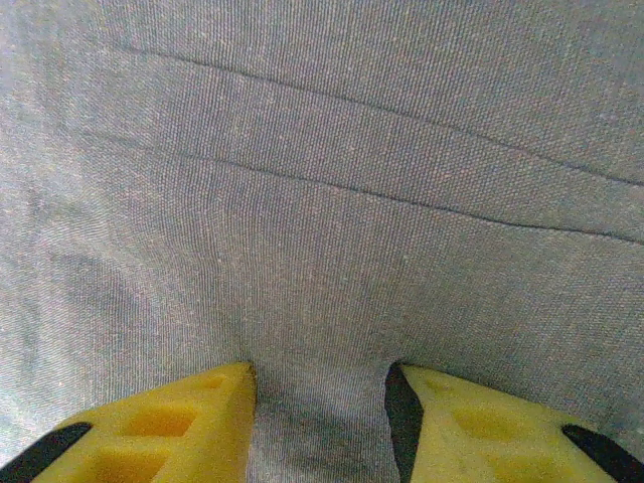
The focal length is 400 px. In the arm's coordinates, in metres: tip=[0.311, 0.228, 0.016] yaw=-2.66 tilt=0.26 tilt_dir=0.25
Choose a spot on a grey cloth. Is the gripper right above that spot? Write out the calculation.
Grey cloth: pixel (318, 191)
Going straight down, the gripper lands at: (325, 382)
Error right in the picture ~ -0.002 m
Error up in the picture ~ 0.047 m
Picture right, in the arm's axes = (cos(yaw), sin(yaw)) = (cos(-2.66), sin(-2.66)) = (-0.886, -0.463)
Picture up, in the arm's axes = (-sin(yaw), cos(yaw)) = (0.463, -0.886)
Move = error right * picture right + error up * picture up = -0.002 * (-0.886, -0.463) + 0.047 * (0.463, -0.886) = (0.024, -0.041) m
Target = tip + move = (0.311, 0.228) + (0.024, -0.041) = (0.335, 0.187) m
Distance to move = sqrt(0.024**2 + (-0.041)**2) = 0.048 m
Lined up (within 0.02 m)? 0.048 >= 0.02, so no
